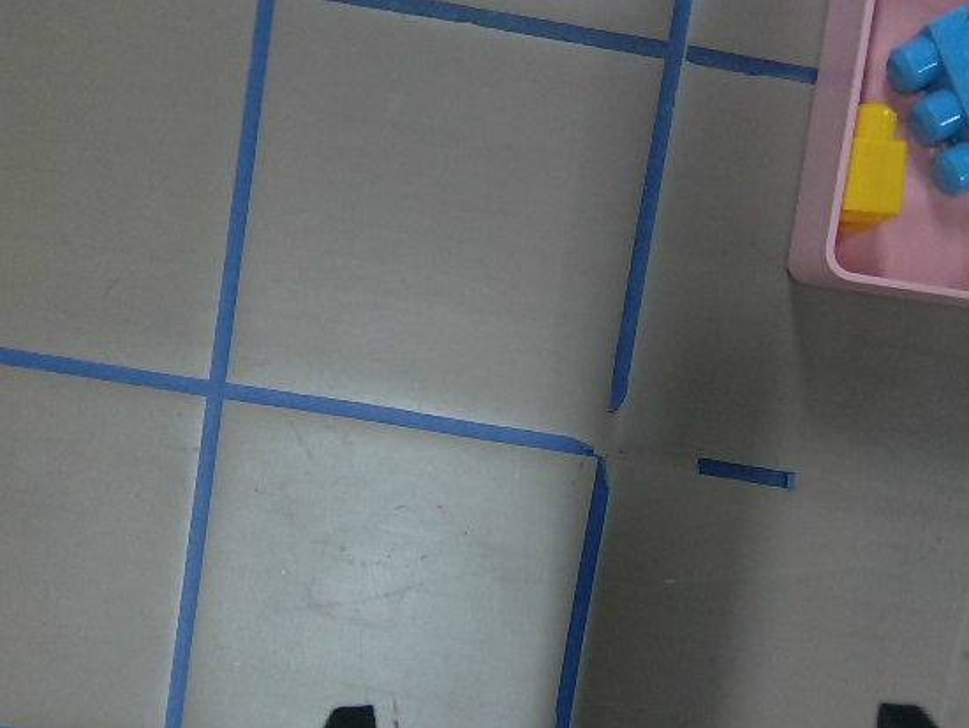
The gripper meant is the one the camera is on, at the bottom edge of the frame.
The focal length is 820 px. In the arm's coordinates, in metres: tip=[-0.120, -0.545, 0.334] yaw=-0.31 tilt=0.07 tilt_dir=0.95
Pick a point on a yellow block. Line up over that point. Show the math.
Yellow block: pixel (878, 157)
Where the gripper would land: (581, 493)
Offset right in the image ≈ 0.155 m
Offset up in the image ≈ 0.180 m
Image right, in the arm's axes = (cos(yaw), sin(yaw)) = (cos(-0.31), sin(-0.31)) = (0.952, -0.305)
Image up, in the arm's axes = (-sin(yaw), cos(yaw)) = (0.305, 0.952)
Move = offset right × image right + offset up × image up = 0.155 × (0.952, -0.305) + 0.180 × (0.305, 0.952) = (0.202, 0.124) m
New position = tip + move = (-0.120, -0.545) + (0.202, 0.124) = (0.082, -0.421) m
Length of the move = √(0.202² + 0.124²) = 0.237 m
Already lined up (within 0.02 m)? 0.237 ≥ 0.02, so no
